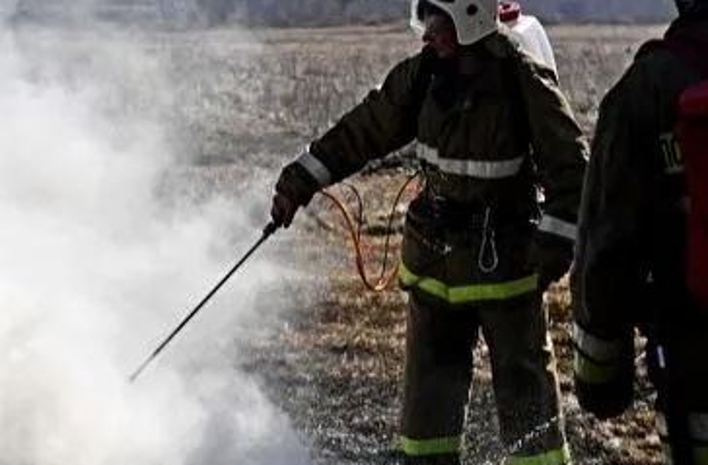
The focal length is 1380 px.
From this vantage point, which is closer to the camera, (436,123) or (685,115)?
(685,115)

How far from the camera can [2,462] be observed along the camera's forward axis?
5.66 meters

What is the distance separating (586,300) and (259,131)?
16.6 m

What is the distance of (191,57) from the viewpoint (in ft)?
111

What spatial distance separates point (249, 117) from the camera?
22009mm

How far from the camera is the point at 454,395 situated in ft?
20.1

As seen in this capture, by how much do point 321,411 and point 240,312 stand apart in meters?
2.10

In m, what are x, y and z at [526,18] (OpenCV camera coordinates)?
(0.80, -0.99, 6.41)

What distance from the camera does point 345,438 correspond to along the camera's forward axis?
682 centimetres

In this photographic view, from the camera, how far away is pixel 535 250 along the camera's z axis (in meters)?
5.22

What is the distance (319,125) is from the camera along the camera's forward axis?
68.9 feet

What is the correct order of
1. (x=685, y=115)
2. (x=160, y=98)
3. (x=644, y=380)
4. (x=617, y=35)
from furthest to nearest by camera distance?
1. (x=617, y=35)
2. (x=160, y=98)
3. (x=644, y=380)
4. (x=685, y=115)

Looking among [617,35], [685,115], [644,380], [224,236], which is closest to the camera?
[685,115]

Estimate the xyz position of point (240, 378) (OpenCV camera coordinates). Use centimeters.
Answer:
(-64, 82, 773)

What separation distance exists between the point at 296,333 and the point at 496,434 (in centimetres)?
238

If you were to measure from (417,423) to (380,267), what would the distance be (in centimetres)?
456

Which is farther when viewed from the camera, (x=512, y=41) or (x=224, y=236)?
(x=224, y=236)

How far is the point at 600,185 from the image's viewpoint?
3.40m

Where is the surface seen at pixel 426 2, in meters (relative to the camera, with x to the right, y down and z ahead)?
(0.31, -0.98, 5.88)

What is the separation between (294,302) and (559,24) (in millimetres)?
64056

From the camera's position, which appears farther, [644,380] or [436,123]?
[644,380]

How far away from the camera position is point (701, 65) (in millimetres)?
3320

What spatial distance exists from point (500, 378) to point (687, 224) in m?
2.70
